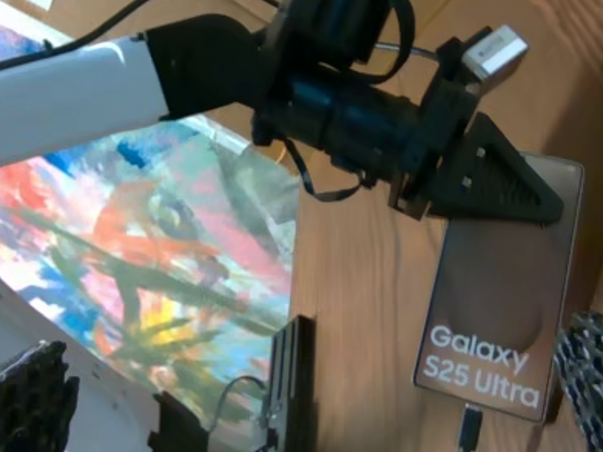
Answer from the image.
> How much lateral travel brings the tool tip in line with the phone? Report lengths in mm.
right 125 millimeters
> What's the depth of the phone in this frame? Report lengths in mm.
301 millimeters
